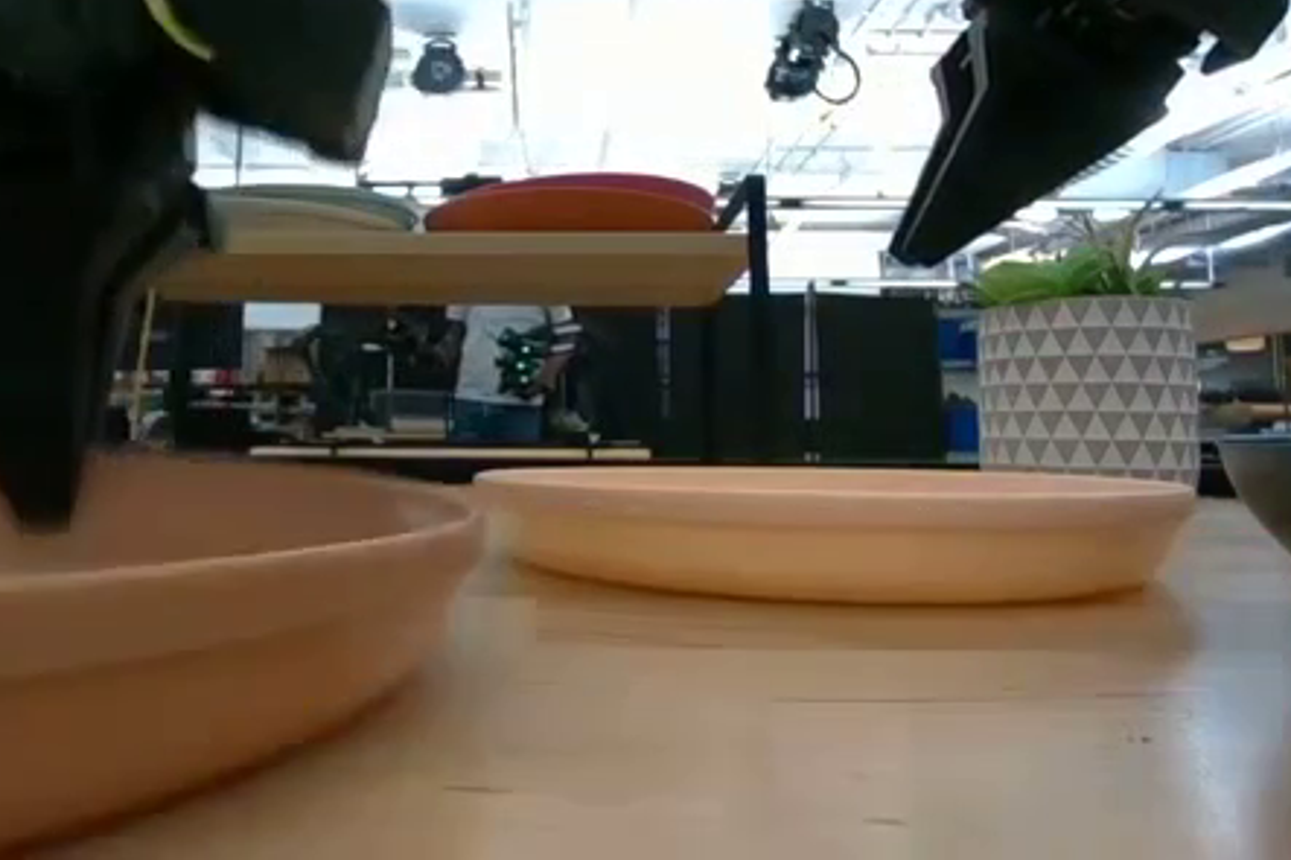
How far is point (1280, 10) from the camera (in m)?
0.222
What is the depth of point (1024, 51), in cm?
27.3
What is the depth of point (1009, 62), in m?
0.282
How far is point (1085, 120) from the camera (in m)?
0.278
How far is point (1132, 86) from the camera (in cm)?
26.1
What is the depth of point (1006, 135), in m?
0.291
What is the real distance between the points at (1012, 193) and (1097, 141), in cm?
2.6
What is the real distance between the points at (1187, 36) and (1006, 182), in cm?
7.2
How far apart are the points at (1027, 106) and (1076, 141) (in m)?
0.018
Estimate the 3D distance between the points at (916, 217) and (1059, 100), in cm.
5.2
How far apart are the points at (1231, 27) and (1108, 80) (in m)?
0.041
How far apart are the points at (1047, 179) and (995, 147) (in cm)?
1.8
